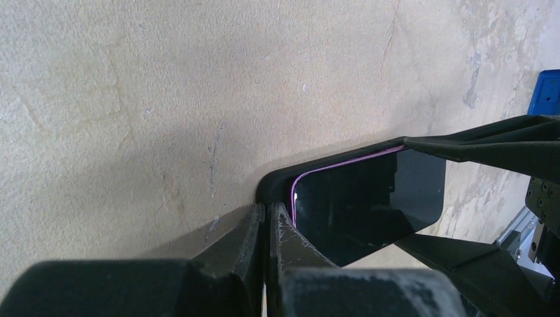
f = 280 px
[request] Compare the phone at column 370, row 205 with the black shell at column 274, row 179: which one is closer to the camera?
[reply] The black shell.
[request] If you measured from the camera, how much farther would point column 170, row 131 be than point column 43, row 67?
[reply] Approximately 1.1 inches.
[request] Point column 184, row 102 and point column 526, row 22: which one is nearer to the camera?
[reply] Point column 184, row 102.
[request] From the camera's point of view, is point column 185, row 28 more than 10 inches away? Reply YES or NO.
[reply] NO.
